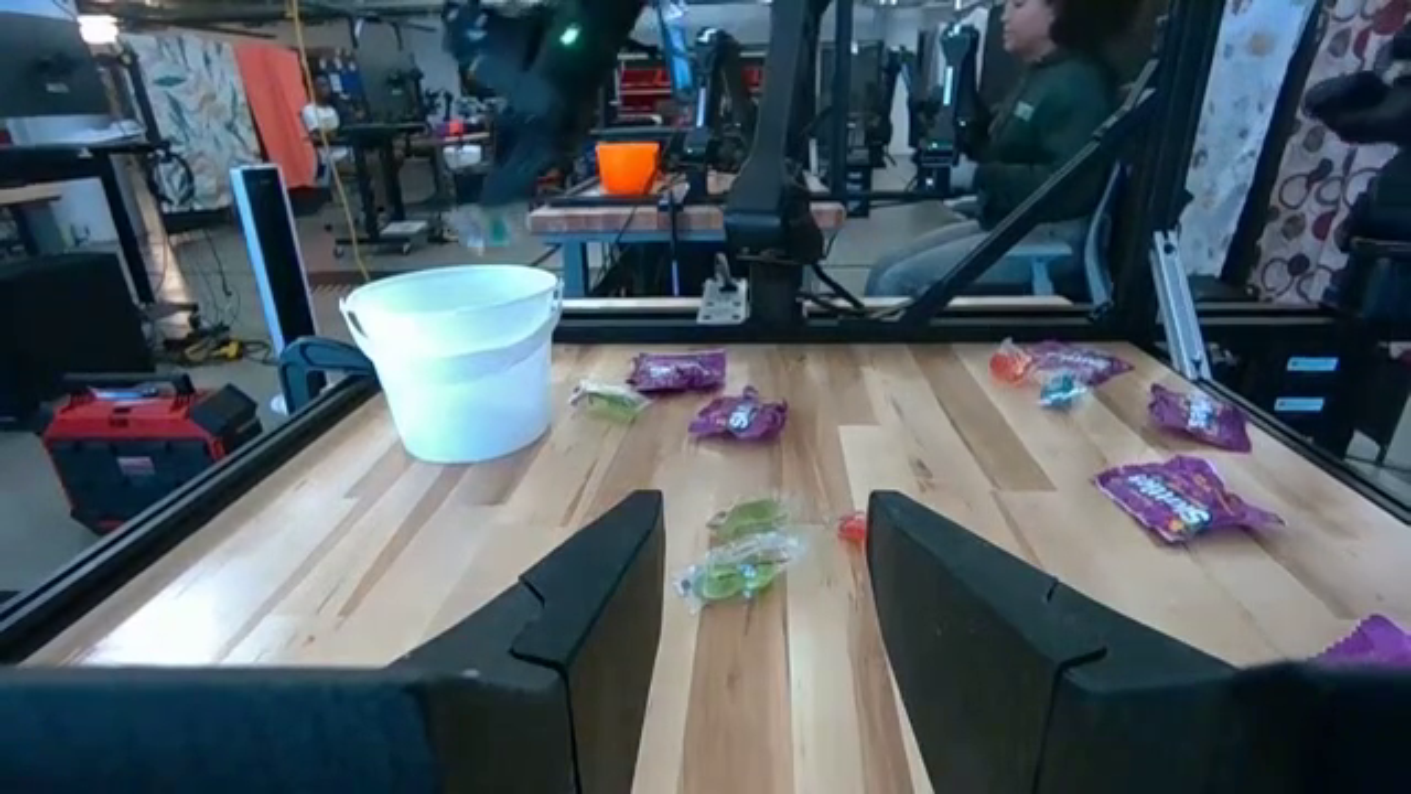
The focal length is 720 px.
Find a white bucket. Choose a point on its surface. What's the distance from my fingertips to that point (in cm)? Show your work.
Where the fingertips would meet: pixel (776, 528), depth ≈ 11.0 cm
White bucket: pixel (453, 323), depth ≈ 46.3 cm
Ahead = object depth − fingertip depth = 46.3 − 11.0 = 35.3 cm
Right of the fingertips ≈ -17.7 cm
Down from the fingertips ≈ -7.1 cm
Distance = √(ahead² + right² + down²) = √(35.3² + (-17.7)² + (-7.1)²) = 40.1 cm
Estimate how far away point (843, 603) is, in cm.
36.1
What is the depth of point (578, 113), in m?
0.488
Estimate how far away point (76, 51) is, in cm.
284.3
